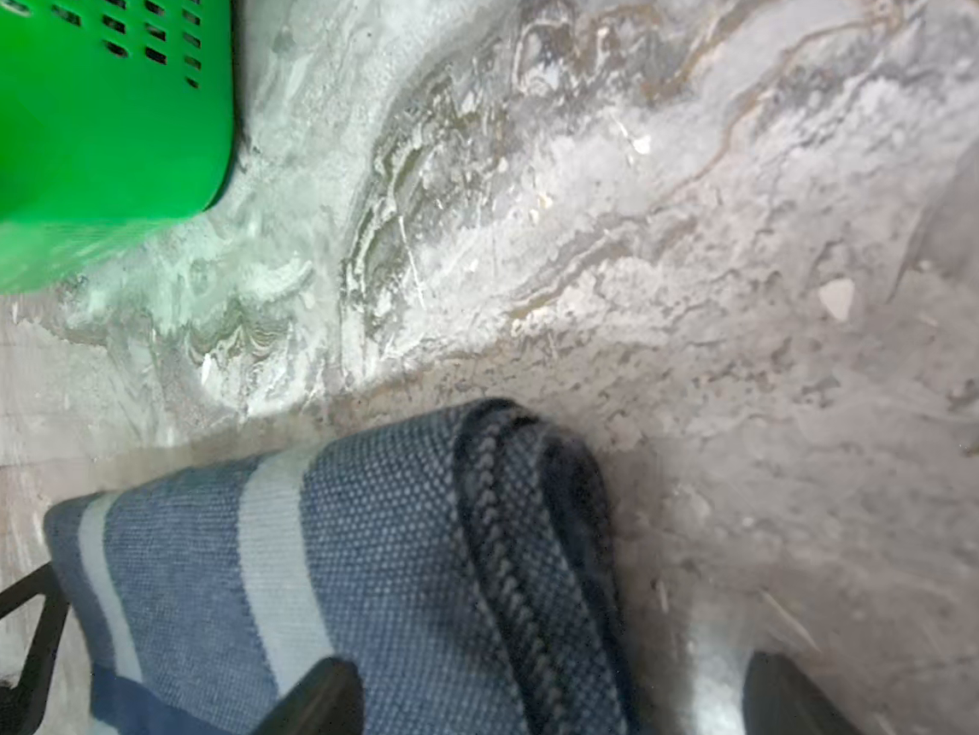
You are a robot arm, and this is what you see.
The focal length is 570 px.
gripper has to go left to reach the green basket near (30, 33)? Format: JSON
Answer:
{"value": true}
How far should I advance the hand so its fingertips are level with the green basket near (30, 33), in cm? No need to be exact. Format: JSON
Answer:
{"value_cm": 12}
